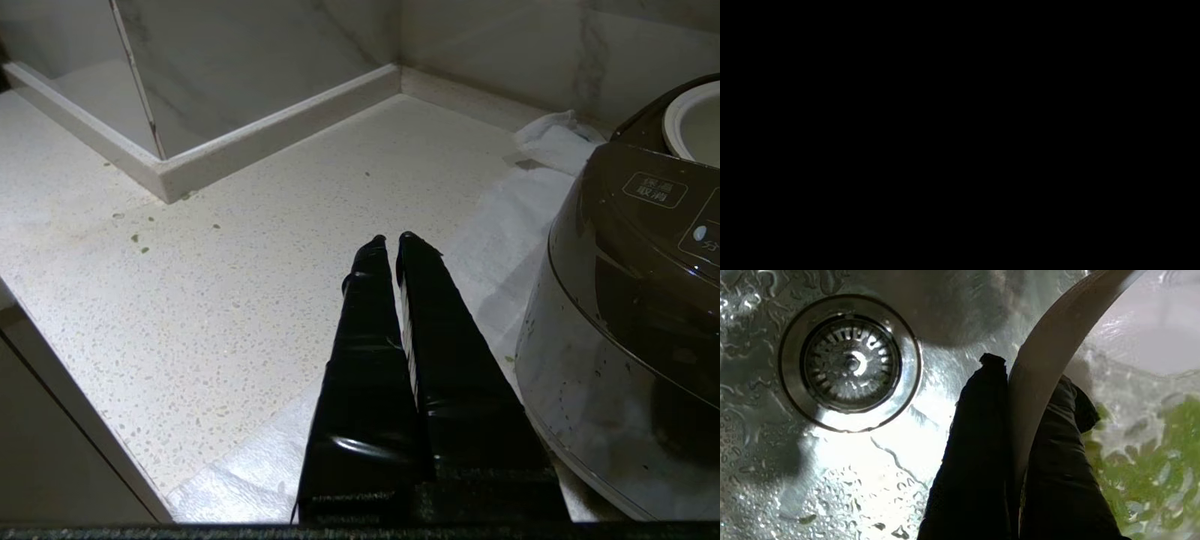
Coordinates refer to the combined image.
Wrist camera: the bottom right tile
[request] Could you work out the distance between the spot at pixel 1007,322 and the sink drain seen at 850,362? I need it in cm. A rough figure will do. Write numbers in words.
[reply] fourteen centimetres
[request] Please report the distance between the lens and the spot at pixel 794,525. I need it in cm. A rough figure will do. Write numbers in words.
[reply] thirty-nine centimetres
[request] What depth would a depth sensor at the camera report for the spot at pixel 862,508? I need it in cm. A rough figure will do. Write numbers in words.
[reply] forty centimetres
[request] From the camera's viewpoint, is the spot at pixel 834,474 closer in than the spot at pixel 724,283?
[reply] no
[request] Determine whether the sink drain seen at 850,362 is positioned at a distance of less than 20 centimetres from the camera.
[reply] no
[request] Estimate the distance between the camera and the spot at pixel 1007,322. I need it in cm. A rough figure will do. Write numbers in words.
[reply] forty centimetres
